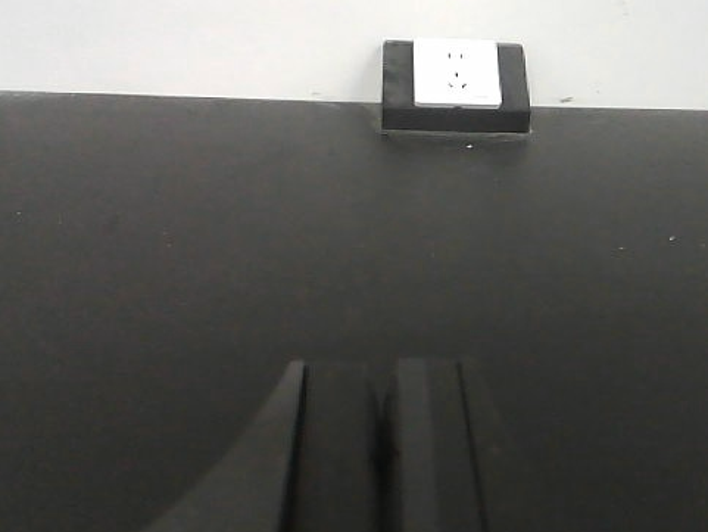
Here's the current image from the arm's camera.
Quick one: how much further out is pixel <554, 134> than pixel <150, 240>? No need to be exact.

20 centimeters.

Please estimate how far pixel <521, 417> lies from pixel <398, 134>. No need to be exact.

40 centimeters.

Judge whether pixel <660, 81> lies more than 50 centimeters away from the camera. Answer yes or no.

Yes.

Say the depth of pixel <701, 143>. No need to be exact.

69 centimeters.

